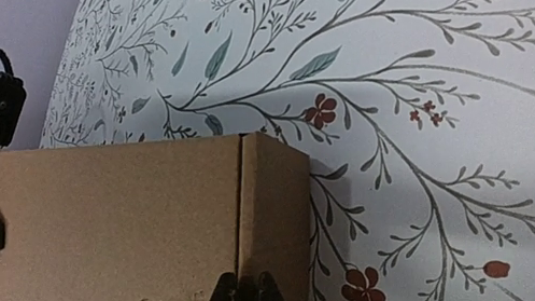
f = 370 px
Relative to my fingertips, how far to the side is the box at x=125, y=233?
Left by 4.3 cm
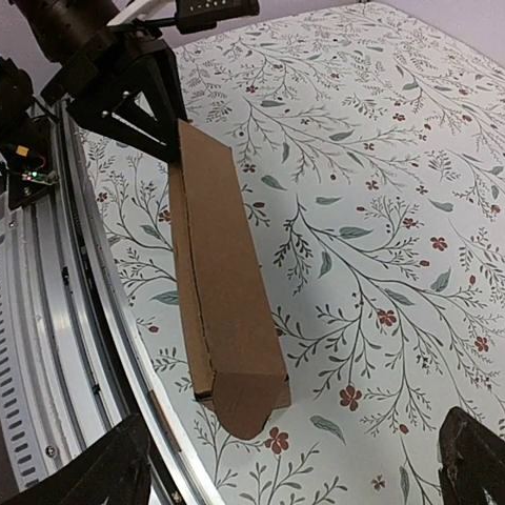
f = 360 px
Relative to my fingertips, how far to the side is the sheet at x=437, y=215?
Right by 15.0 cm
